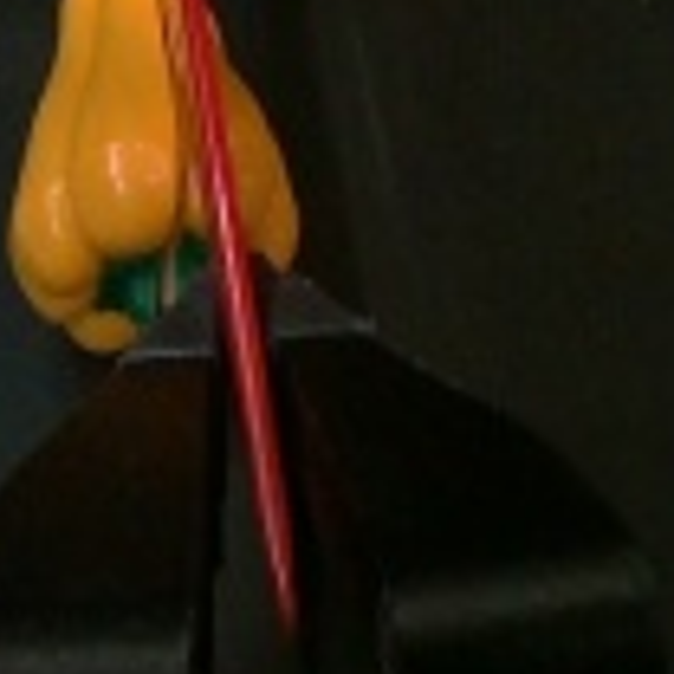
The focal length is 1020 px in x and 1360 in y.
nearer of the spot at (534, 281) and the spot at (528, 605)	the spot at (528, 605)
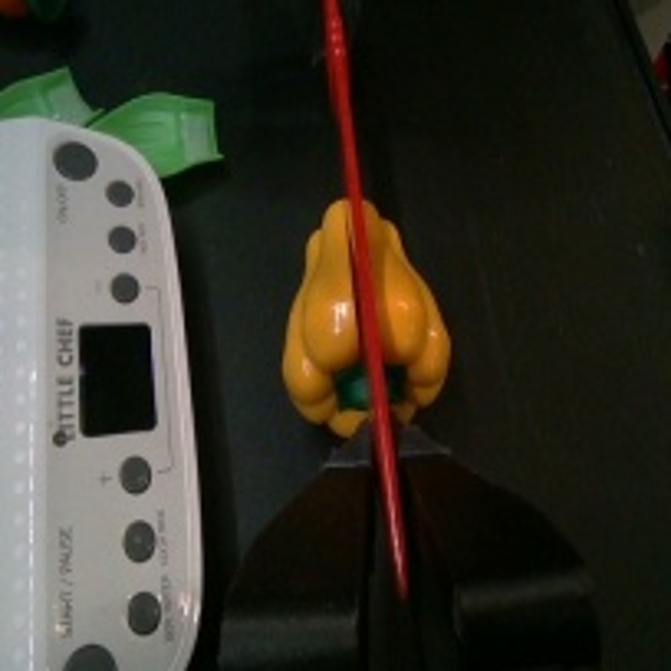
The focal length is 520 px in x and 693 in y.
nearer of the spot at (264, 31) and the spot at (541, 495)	the spot at (541, 495)
